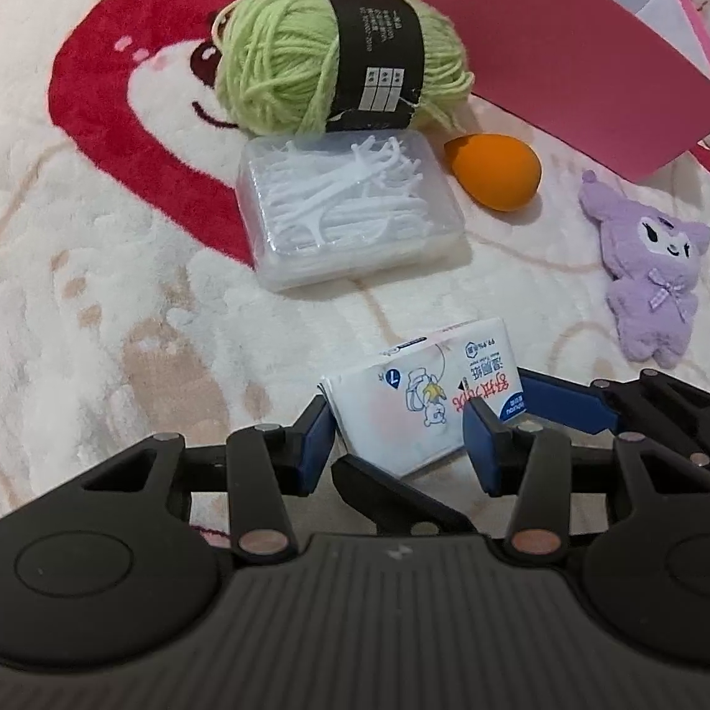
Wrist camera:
Operator: In a horizontally flipped copy of this image, which side of the orange ball near 497,169 would the green yarn ball near 275,37 be on, left or right?
Robot: Right
Operator: If the arm picks up objects in order from the right of the image to the left, which does it grab first, the green yarn ball near 275,37 or the purple plush toy?
Robot: The purple plush toy
Operator: Suppose a robot labels objects in order along a horizontal pass, and the orange ball near 497,169 gets an earlier label than the purple plush toy. Did it start at the right or left?
Robot: Left
